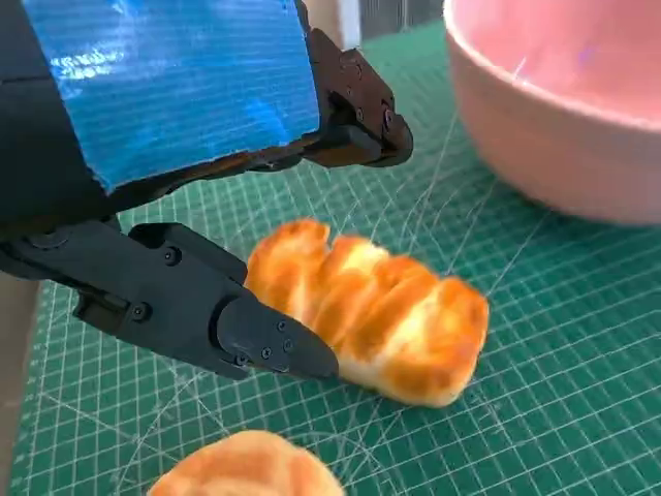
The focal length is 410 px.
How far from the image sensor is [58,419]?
190 millimetres

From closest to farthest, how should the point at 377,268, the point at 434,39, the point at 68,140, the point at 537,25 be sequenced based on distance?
the point at 68,140 < the point at 377,268 < the point at 537,25 < the point at 434,39

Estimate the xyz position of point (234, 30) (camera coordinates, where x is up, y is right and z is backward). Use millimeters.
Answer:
(35, -15, -63)

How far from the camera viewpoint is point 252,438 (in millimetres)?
143

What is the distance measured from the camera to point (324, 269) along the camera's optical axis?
169 mm

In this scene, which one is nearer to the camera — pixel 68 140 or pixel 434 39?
pixel 68 140

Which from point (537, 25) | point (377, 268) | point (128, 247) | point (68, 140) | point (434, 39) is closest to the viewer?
point (68, 140)

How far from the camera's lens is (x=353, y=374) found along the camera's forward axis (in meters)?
0.163

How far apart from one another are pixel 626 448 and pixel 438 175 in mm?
170

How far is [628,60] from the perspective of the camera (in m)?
0.250

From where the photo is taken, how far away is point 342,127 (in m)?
0.112

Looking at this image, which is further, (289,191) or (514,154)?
(289,191)

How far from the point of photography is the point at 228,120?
0.212 feet

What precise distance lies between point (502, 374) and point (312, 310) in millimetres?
92

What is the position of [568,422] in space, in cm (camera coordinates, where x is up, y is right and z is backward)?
(-7.1, 9.9, -16.7)

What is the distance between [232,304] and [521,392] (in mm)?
144

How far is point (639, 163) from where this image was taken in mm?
147

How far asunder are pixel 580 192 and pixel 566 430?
9.9 cm

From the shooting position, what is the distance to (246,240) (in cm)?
24.4

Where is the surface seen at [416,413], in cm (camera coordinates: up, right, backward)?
(-7.1, 3.8, -17.5)

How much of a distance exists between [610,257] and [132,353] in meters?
0.254

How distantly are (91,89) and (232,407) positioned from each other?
0.163 m
